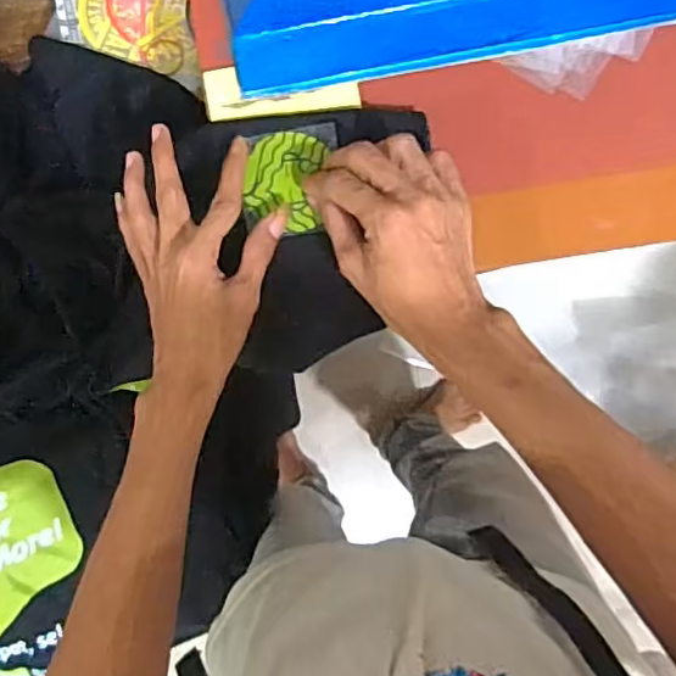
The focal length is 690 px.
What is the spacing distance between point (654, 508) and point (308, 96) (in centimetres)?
31.0

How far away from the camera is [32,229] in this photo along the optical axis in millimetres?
579

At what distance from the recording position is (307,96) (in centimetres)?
46.8

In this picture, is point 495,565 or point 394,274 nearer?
point 394,274

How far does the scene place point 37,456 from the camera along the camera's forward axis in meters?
0.638

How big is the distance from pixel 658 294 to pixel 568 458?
3.522ft

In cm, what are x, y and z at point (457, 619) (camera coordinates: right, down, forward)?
(6.7, 17.4, 50.1)

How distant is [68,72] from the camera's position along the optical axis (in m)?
0.573

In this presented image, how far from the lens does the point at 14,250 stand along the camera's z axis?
57.7cm

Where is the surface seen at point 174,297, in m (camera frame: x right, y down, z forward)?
(-0.107, -0.028, 0.429)

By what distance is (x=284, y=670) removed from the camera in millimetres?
471

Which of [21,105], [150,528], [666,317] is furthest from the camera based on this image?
[666,317]

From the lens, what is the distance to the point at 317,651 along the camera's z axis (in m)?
0.480

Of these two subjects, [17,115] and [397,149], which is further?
[17,115]

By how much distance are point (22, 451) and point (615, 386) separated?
1115 millimetres

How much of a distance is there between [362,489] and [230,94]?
0.966 m

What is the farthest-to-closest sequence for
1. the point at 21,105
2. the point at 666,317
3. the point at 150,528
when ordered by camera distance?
1. the point at 666,317
2. the point at 21,105
3. the point at 150,528

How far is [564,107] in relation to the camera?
19.76 inches

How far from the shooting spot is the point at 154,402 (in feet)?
1.394

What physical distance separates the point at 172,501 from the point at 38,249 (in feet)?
0.986

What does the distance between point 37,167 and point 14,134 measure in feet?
0.122

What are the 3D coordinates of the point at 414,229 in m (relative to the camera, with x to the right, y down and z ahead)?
(0.040, -0.067, 0.410)

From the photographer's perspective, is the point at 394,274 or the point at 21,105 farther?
the point at 21,105
